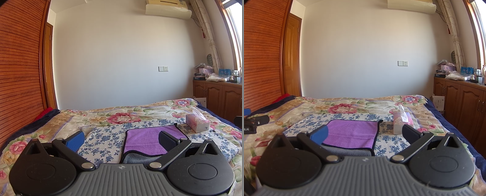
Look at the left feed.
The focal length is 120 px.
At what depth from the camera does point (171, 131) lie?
1.716 feet

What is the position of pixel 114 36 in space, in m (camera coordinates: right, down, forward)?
(-0.105, -1.019, 1.709)

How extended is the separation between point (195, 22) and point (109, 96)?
7.447 feet

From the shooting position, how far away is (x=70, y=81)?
72.93 inches

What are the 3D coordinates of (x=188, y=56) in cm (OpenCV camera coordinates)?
(119.0, -76.0, 171.7)

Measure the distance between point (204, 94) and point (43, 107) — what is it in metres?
2.109

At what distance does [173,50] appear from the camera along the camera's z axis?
1.718 metres

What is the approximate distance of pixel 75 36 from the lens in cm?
171.2

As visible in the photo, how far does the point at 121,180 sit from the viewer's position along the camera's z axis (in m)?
0.046

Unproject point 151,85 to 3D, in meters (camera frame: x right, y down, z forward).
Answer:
(0.499, -0.203, 1.831)

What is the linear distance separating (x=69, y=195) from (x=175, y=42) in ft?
7.160

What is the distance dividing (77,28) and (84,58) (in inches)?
24.43

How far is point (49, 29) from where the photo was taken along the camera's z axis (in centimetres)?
156.8

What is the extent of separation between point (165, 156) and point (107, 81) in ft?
5.971

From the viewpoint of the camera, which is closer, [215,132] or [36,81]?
[215,132]

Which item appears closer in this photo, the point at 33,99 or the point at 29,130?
the point at 29,130

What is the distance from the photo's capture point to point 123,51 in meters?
1.752

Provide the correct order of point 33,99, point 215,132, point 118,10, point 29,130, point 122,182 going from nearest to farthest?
point 122,182, point 215,132, point 29,130, point 33,99, point 118,10

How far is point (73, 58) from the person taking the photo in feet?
5.842

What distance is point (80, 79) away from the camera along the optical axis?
6.056 feet

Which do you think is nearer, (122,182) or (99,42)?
(122,182)

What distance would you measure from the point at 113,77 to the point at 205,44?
191.1cm

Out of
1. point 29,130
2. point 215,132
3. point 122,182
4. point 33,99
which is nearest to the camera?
point 122,182
